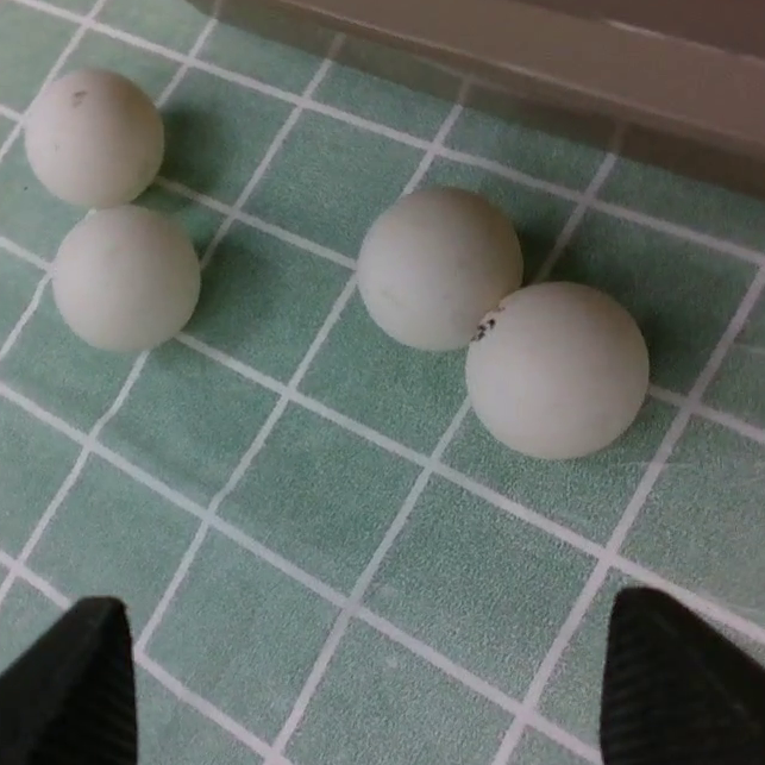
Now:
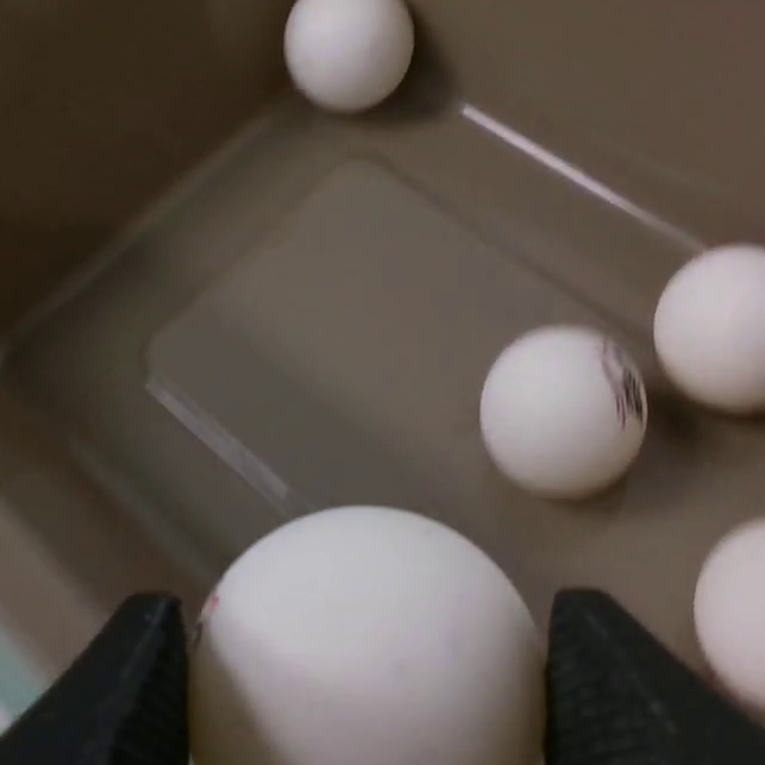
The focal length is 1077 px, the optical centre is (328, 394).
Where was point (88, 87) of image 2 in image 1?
out of view
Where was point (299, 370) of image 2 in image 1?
out of view
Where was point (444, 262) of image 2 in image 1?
out of view
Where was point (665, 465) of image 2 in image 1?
out of view
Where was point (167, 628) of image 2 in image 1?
on the gripper
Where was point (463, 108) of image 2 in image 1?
out of view
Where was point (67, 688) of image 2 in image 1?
on the gripper
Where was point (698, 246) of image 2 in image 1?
out of view
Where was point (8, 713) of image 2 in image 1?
[325, 241]
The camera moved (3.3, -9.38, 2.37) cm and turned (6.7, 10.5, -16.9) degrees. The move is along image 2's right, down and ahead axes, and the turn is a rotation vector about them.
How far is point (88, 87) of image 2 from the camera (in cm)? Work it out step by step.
Match in image 1: out of view, so can't triangulate
Depth ≈ 31.3 cm
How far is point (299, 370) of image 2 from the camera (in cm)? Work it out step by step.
Match in image 1: out of view, so can't triangulate
Depth ≈ 31.3 cm
